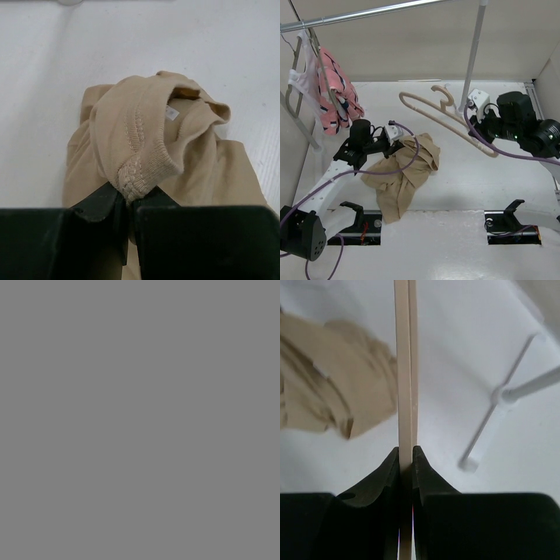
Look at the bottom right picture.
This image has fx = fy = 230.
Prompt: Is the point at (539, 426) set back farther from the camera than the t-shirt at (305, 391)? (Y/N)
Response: Y

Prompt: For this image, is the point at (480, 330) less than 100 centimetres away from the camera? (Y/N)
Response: Y

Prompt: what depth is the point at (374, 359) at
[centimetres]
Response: Approximately 44 centimetres.

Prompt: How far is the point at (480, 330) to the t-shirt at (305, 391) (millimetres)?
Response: Just about 412 millimetres.

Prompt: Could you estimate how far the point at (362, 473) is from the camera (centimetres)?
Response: The point at (362, 473) sits about 46 centimetres away.

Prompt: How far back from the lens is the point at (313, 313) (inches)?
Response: I'd estimate 19 inches.

